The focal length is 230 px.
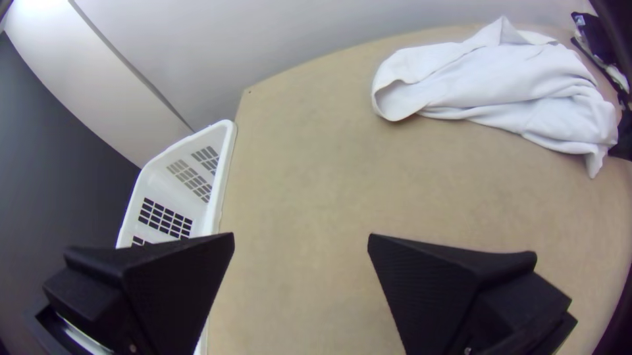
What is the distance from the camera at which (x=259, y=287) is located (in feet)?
0.83

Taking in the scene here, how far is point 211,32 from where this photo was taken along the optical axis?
20.06 inches

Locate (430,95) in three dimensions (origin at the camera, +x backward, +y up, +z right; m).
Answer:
(-0.261, 0.120, 0.181)

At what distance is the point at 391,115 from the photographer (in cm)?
27.7

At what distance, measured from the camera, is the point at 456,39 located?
324 millimetres

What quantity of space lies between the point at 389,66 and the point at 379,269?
1.023ft

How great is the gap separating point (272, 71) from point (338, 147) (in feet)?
1.49

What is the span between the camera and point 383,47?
39.9 cm

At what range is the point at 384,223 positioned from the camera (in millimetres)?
230

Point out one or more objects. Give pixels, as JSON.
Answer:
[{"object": "t-shirt", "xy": [500, 85]}]

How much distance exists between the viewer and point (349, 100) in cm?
35.2

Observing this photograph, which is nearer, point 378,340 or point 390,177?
point 378,340

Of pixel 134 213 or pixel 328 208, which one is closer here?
pixel 328 208

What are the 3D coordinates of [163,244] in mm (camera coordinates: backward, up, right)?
(-66, -22, -47)

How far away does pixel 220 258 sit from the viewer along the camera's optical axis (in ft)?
0.29

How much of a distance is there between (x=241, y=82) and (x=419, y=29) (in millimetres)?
570

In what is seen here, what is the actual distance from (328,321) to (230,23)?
685 mm

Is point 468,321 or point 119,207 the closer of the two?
point 468,321
